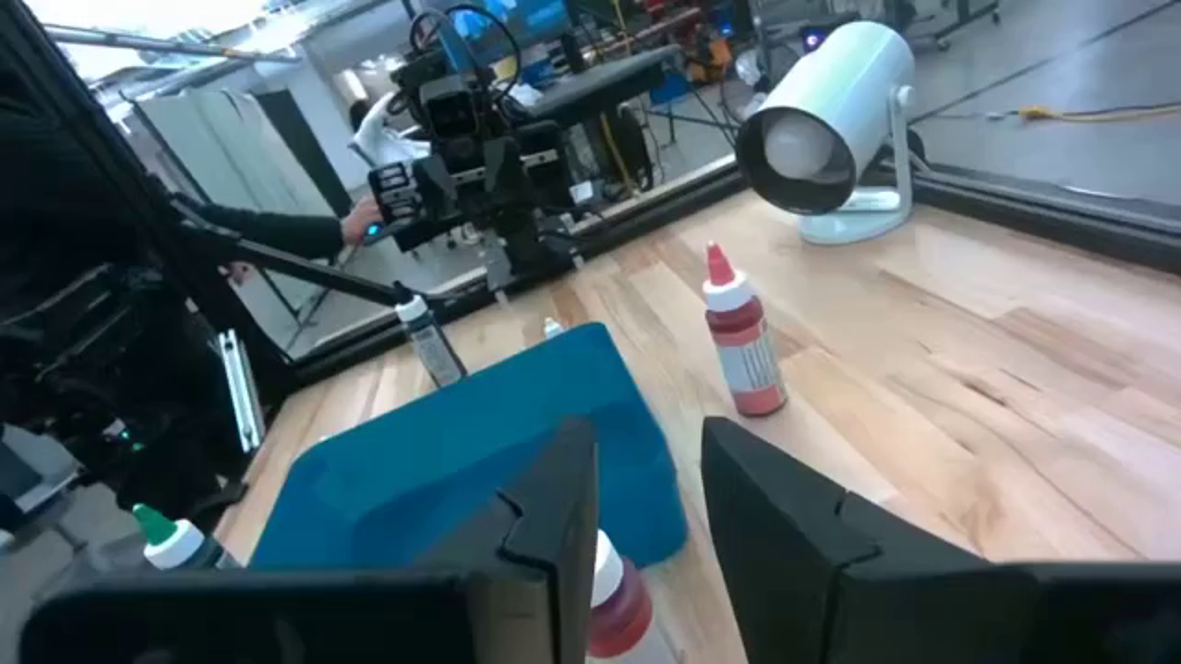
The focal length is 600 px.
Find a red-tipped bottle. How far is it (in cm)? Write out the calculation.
Location: (735, 320)
Endpoints: (711, 241), (766, 414)
Span in pixels = sqrt((766 - 711)**2 + (414 - 241)**2) = 182 px
True span ~ 11.9 cm
Distance from the camera = focal length * true span / span in pixels = 600 * 11.9 / 182 = 39.2 cm
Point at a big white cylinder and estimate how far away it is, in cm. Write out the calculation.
Location: (831, 98)
Endpoints: (781, 83), (878, 146)
Span in pixels = sqrt((878 - 781)**2 + (146 - 83)**2) = 116 px
True span ~ 9.6 cm
Distance from the camera = focal length * true span / span in pixels = 600 * 9.6 / 116 = 49.7 cm
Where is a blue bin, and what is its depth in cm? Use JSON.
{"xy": [388, 486], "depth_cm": 46.9}
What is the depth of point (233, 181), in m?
4.190
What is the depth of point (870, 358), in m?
0.403
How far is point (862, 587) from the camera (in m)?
0.054
